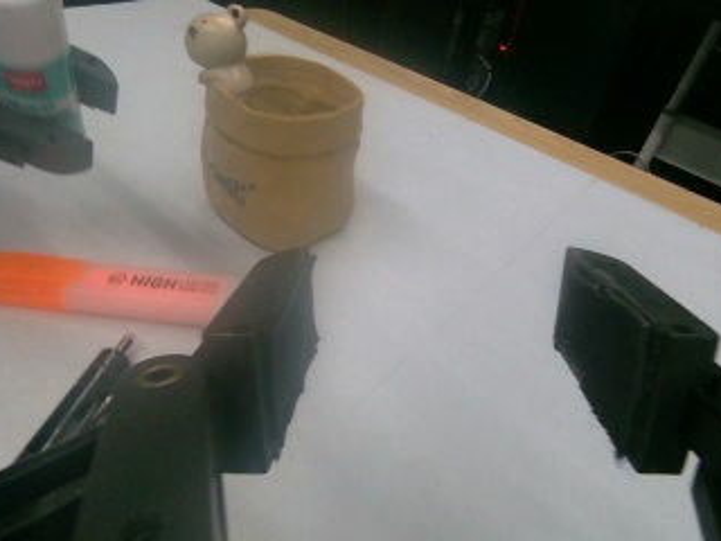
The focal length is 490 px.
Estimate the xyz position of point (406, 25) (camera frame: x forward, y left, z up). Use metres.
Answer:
(1.621, -0.157, 0.817)

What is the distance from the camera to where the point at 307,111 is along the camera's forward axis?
0.868 feet

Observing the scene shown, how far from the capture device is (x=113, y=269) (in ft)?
0.724

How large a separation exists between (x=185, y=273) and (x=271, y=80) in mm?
114

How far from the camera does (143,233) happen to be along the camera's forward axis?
263 millimetres

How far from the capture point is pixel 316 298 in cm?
23.9

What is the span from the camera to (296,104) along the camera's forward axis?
266 millimetres

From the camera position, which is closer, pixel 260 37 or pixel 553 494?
pixel 553 494

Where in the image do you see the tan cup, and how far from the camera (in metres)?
(285, 158), 0.223 metres

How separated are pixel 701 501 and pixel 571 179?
0.333m

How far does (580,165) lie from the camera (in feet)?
1.386

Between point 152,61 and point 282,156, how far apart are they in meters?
0.287

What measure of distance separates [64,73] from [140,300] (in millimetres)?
89

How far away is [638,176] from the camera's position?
41.8 centimetres

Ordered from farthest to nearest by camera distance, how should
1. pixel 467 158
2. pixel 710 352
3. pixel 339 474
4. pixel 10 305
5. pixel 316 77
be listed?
pixel 467 158 → pixel 316 77 → pixel 10 305 → pixel 339 474 → pixel 710 352

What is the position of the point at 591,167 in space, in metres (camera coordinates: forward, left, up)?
(0.420, -0.206, 0.091)

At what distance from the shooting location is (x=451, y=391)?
0.673 ft

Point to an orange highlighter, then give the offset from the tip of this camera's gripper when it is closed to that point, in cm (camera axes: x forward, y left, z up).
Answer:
(91,285), offset (10.2, 12.9, 0.0)

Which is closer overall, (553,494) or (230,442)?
(230,442)
